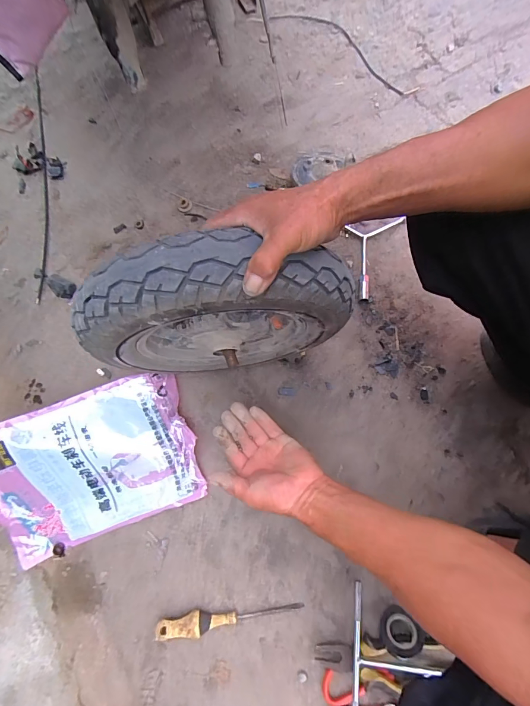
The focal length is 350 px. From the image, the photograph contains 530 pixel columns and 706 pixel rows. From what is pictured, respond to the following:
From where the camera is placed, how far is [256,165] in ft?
2.52

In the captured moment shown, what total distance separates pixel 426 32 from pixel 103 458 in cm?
120.1

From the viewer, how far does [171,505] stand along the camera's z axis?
0.58 metres

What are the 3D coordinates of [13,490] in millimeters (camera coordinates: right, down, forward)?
(-385, 211, 543)

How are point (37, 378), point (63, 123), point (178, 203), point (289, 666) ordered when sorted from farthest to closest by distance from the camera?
point (63, 123), point (178, 203), point (37, 378), point (289, 666)

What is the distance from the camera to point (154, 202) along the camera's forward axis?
766mm

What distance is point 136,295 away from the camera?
319 millimetres

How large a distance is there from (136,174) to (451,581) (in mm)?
883

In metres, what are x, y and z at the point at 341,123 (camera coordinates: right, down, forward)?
(0.170, -0.512, 0.791)

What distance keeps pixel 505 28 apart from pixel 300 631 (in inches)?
53.35

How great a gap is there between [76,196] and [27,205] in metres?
0.12

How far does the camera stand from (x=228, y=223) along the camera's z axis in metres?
0.34

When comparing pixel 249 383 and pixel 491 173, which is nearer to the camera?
pixel 491 173

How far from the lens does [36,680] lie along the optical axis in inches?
19.97

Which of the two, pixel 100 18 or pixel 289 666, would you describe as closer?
pixel 100 18

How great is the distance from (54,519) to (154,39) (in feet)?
3.69

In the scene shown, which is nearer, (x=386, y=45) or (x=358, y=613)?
(x=358, y=613)

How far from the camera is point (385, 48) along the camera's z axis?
2.811ft

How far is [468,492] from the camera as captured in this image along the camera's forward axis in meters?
0.57

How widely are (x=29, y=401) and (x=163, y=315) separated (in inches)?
19.22

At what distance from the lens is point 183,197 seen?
0.75 m

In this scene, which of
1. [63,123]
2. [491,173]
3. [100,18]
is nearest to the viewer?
[491,173]

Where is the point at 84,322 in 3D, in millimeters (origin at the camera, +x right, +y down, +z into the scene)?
(-183, -31, 360)
